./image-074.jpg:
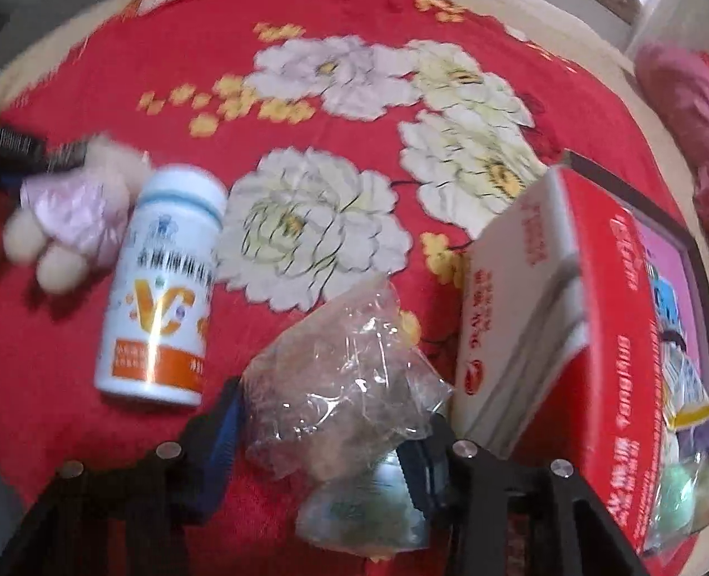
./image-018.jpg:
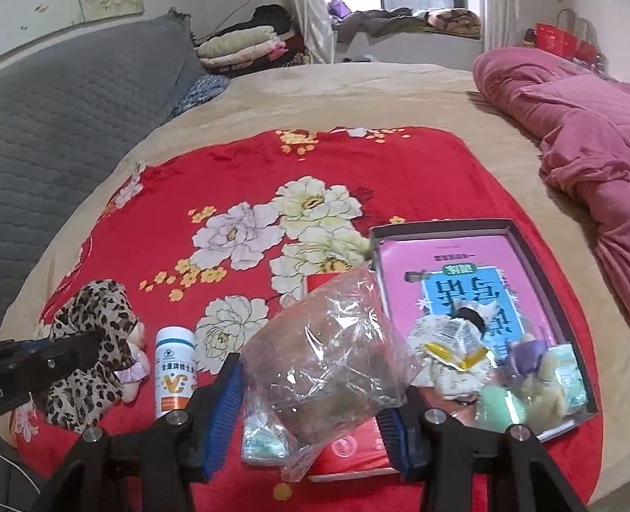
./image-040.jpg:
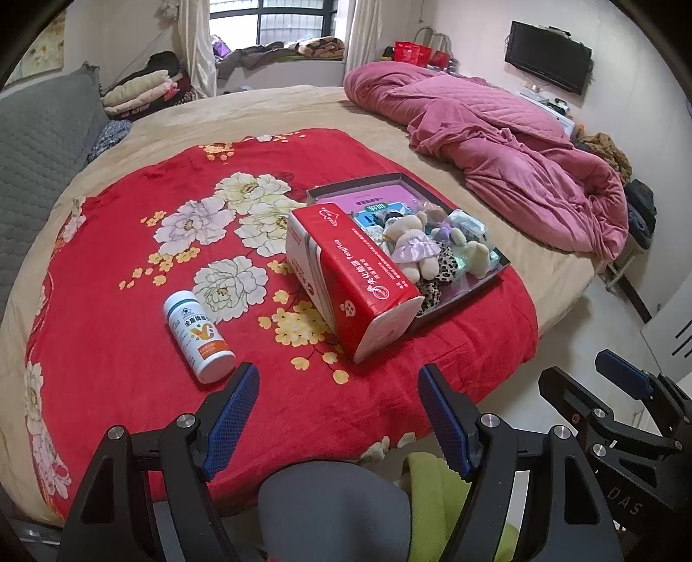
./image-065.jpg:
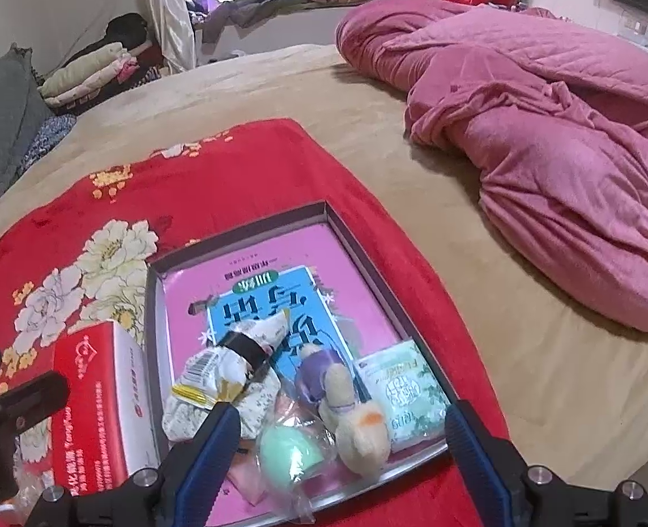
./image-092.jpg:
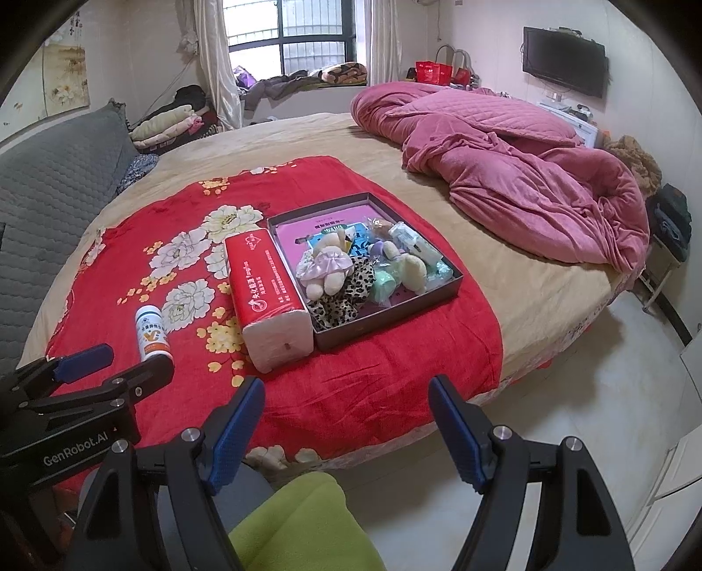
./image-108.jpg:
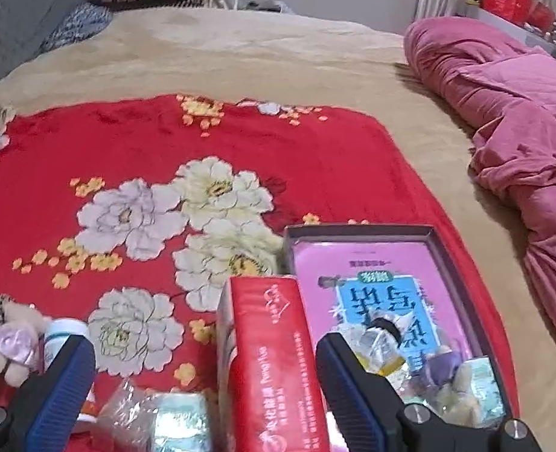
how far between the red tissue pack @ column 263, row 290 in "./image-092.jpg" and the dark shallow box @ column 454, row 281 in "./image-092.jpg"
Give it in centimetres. ~25.2 cm
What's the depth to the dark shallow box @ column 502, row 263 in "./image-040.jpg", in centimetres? ~38.7 cm
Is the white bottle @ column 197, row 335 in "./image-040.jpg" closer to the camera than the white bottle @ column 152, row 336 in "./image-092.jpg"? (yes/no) yes
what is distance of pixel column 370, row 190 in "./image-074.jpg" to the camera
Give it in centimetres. ~20.0 cm
